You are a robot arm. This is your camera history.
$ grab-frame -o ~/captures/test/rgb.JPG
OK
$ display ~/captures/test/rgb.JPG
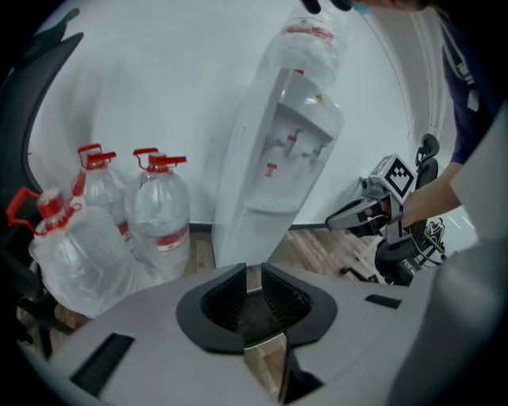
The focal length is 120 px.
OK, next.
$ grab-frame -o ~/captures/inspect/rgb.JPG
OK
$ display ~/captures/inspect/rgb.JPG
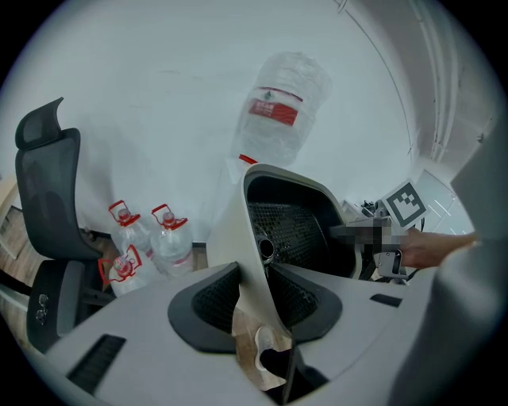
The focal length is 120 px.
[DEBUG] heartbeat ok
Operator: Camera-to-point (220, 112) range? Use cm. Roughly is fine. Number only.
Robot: 46
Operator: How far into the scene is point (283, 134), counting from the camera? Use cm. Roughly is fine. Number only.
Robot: 37
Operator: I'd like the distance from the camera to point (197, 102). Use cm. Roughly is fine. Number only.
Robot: 41
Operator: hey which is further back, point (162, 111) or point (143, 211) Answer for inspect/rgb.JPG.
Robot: point (143, 211)
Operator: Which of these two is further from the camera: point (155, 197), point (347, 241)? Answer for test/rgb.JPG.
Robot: point (347, 241)
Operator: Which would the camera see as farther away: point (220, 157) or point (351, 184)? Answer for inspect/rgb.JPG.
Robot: point (351, 184)
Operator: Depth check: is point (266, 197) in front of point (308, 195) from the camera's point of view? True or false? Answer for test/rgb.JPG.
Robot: True
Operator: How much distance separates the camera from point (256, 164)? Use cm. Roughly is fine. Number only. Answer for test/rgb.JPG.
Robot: 32
